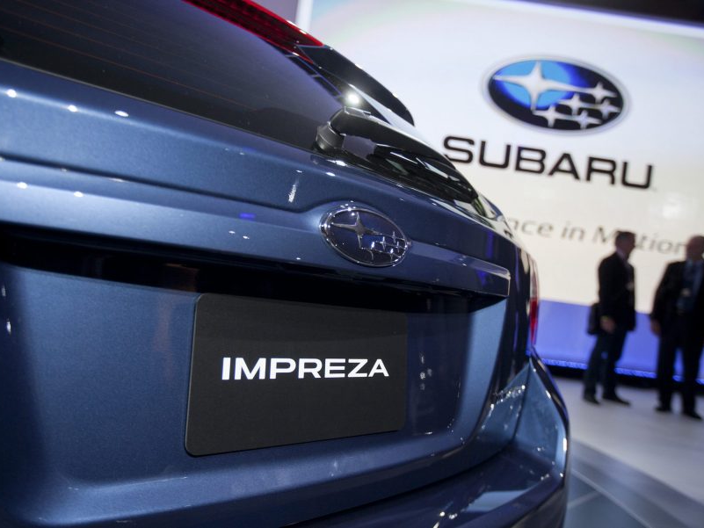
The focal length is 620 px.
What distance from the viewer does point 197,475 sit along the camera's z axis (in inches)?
26.7

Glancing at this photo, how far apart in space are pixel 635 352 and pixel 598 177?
1966mm

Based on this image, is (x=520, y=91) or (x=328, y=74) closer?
(x=328, y=74)

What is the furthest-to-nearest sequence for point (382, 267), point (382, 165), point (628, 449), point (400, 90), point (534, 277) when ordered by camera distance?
point (400, 90), point (628, 449), point (534, 277), point (382, 165), point (382, 267)

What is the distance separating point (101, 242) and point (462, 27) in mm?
6616

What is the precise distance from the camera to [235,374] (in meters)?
0.71

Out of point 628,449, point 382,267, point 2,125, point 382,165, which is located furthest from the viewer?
point 628,449

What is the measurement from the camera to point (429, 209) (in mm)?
889

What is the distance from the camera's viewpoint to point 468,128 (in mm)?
6675

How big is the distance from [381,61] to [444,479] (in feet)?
19.5

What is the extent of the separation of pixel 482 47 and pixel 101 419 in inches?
265

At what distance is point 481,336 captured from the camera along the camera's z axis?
1.02 m

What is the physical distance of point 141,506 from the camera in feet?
2.09

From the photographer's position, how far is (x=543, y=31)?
264 inches

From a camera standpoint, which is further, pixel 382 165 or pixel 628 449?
pixel 628 449

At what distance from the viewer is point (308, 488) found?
77 cm

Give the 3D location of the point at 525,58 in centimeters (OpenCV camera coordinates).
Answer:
(189, -224, 680)

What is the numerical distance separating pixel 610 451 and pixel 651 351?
364cm

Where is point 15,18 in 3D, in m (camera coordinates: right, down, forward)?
(-0.38, -0.28, 0.70)

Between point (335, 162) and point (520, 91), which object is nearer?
point (335, 162)

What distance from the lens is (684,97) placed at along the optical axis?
6735 mm

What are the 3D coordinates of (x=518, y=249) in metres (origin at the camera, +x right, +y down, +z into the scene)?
(0.30, -0.03, 1.13)

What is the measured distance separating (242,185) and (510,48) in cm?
672
